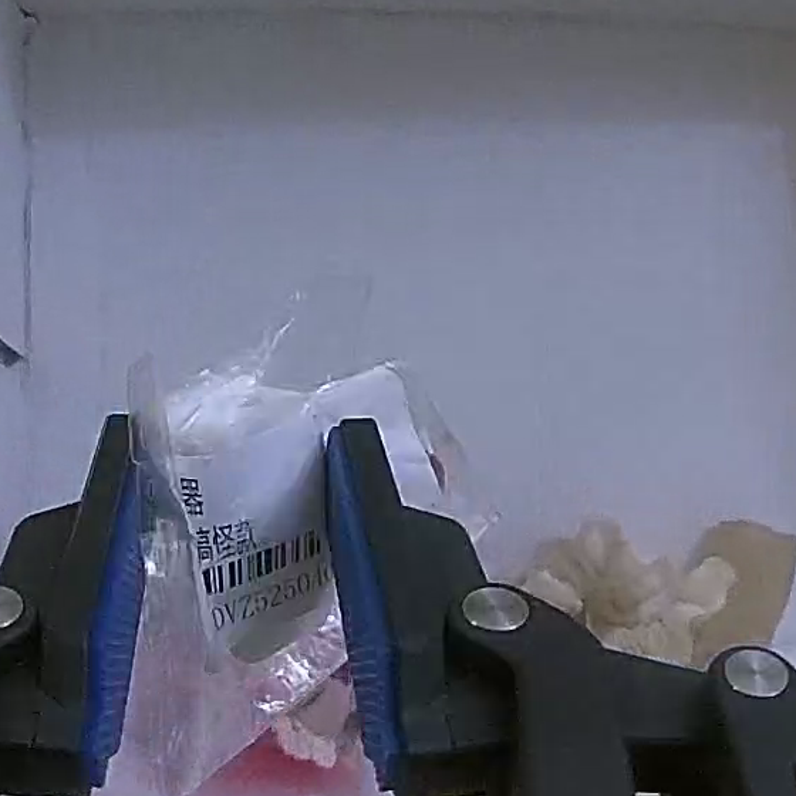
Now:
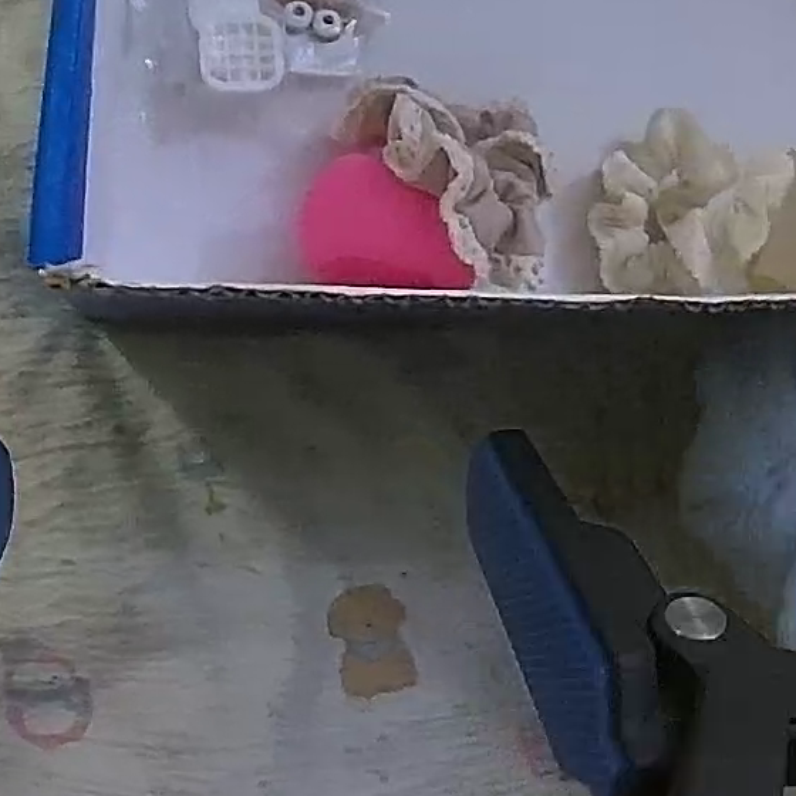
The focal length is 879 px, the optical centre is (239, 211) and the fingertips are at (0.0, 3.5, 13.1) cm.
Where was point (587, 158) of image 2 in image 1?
[519, 558]
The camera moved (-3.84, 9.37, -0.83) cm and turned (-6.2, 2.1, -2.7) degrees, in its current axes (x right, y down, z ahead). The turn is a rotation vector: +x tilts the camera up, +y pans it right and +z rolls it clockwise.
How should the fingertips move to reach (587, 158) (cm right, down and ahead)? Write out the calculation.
In image 1: (519, 558)
Lens distortion: too large to triangulate
Estimated depth ≈ 24.2 cm
Right of the camera ≈ 10.2 cm
Down from the camera ≈ -1.5 cm
Offset = (right, down, depth) - fingertips = (10.2, -1.5, 24.2) - (0.0, 3.5, 13.1) = (10.2, -5.0, 11.1) cm
Between the fingers? no
